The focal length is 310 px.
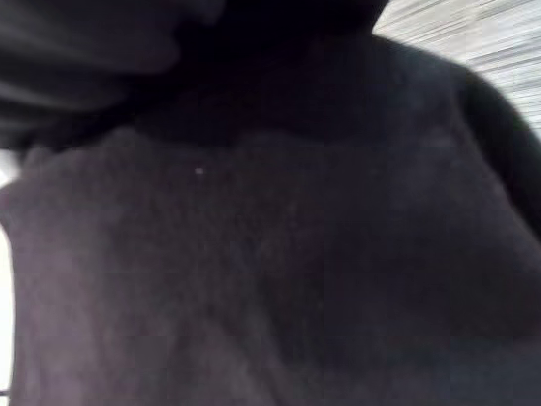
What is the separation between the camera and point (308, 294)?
5.9 cm

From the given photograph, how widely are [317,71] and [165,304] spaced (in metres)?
0.06

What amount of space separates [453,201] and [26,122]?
0.09 m

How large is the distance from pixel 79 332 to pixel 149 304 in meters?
0.02

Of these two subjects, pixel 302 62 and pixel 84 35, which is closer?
pixel 84 35

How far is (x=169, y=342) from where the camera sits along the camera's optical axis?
61 mm

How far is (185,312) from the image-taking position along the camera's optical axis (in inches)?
2.44

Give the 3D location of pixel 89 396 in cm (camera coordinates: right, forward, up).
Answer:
(-3.9, 6.3, -4.2)

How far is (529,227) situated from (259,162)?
0.06 metres

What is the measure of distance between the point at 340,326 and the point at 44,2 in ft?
0.23

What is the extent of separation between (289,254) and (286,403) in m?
0.03

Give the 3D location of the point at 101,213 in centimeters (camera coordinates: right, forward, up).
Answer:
(-3.8, 6.8, -0.2)

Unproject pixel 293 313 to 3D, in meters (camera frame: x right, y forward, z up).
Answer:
(0.004, 0.058, -0.021)

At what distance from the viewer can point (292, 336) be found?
57 millimetres

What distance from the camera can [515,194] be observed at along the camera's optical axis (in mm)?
69

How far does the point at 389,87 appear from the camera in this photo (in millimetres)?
68

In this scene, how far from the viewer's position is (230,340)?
5.9 centimetres

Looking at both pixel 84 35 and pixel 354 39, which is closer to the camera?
pixel 84 35

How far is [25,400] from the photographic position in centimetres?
7.2

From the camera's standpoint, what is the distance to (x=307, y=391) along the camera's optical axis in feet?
0.18
